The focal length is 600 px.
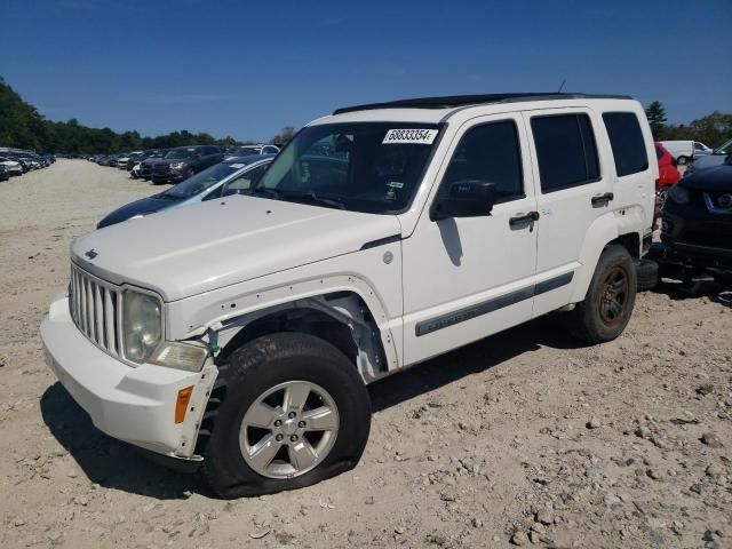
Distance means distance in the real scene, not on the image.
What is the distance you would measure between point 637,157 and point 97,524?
491cm

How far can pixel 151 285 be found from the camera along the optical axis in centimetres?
282

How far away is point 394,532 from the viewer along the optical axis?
293cm

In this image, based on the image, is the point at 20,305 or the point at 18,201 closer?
the point at 20,305

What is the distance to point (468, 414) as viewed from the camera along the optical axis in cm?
409

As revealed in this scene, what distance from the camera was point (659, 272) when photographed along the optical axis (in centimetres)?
668

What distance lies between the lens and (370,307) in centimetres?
335

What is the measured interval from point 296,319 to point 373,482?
1.00 metres

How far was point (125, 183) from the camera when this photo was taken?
32.3m

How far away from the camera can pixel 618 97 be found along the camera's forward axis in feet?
17.2

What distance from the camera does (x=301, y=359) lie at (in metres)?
3.06

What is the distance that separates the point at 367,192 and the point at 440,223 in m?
0.51

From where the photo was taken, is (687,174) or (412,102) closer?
(412,102)

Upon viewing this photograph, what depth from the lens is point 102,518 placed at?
3.09m

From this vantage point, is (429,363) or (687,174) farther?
(687,174)

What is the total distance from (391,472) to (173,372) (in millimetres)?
1404

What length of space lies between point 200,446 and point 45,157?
8013cm

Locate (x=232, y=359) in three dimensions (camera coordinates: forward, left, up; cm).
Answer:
(296, 66, -42)

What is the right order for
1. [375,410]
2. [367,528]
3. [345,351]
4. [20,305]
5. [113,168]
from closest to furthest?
[367,528] < [345,351] < [375,410] < [20,305] < [113,168]

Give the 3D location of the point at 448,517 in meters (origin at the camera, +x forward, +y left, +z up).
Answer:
(3.02, -0.42, -1.22)

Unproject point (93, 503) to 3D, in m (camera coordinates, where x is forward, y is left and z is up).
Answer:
(3.21, 1.46, -1.22)

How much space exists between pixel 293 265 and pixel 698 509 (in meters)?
2.36

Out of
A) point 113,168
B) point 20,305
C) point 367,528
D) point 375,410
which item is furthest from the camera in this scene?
point 113,168
